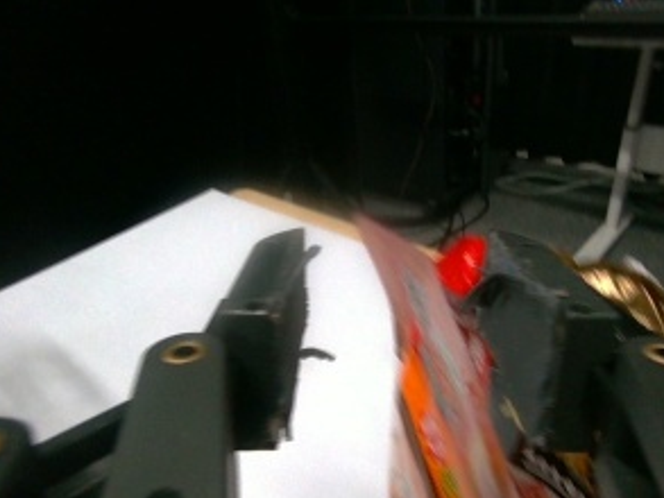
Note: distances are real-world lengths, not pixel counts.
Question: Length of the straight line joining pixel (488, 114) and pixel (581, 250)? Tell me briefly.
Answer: Roughly 0.55 m.

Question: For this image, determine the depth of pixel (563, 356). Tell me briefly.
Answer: Maybe 0.07 m.

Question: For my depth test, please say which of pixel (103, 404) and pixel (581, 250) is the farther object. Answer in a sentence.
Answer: That would be pixel (581, 250).

